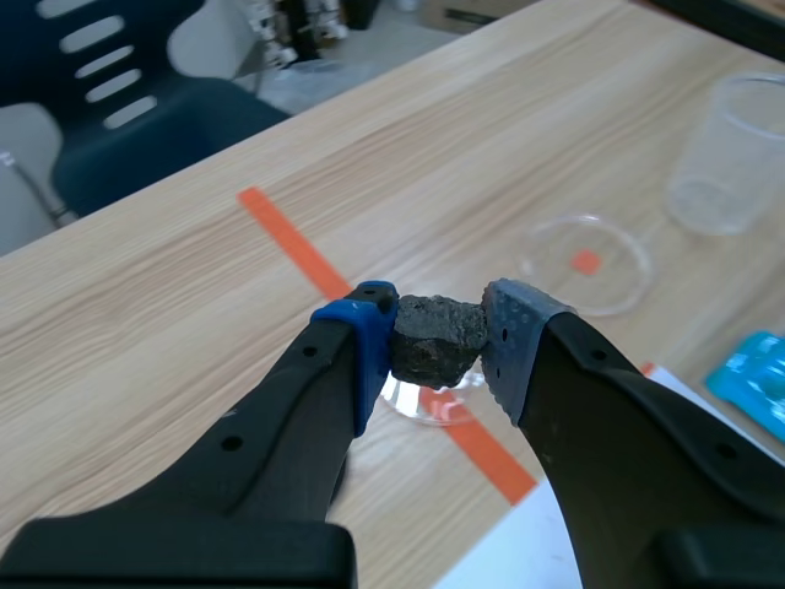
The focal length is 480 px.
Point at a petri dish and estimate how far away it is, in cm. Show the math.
Pixel: (579, 258)
Endpoints: (530, 229), (641, 295)
Apparent size = sqrt((641 - 530)^2 + (295 - 229)^2) = 129 px
Physical size ≈ 9.5 cm
Distance = focal length * physical size / apparent size = 480 * 9.5 / 129 = 35.3 cm
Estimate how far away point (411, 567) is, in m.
0.252
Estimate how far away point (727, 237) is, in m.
0.373
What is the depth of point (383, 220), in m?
0.394
